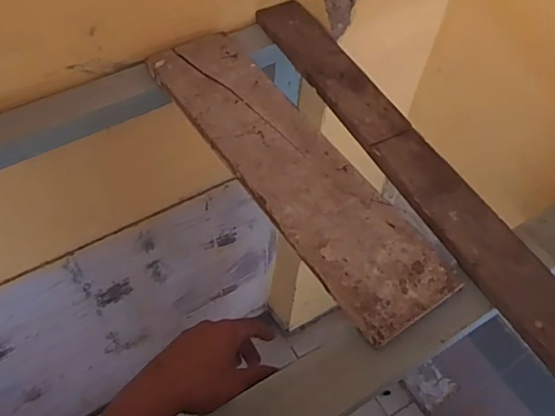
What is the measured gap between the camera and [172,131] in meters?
1.077

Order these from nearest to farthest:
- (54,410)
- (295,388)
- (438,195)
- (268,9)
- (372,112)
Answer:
(295,388) → (438,195) → (372,112) → (268,9) → (54,410)

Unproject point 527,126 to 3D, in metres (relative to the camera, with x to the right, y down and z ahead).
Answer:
(0.394, -0.129, 0.775)

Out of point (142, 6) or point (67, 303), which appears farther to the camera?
point (67, 303)

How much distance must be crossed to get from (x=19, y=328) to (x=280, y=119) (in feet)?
2.384

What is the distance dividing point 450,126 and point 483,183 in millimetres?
120

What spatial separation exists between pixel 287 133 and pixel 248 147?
0.054m

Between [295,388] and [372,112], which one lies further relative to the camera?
[372,112]

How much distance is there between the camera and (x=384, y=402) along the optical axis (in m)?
1.534

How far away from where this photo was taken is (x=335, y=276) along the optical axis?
0.504 meters

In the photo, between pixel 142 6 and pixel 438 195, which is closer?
pixel 438 195

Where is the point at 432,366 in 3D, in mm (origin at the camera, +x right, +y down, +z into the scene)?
(433, 443, 1376)

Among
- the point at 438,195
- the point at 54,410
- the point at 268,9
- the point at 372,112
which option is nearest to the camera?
the point at 438,195

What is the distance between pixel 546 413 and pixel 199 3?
3.365 ft

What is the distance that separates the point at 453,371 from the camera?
4.252ft

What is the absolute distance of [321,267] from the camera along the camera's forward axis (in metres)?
0.508

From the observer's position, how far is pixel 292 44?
2.259 ft

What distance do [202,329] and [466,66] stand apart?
2.052ft

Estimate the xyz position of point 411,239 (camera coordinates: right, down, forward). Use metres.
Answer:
(0.145, 0.034, 0.532)

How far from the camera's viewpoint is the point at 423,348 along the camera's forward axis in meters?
0.491

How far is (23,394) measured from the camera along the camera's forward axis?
1.185m

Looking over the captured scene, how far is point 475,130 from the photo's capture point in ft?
2.777

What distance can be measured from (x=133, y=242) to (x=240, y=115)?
45.8 centimetres
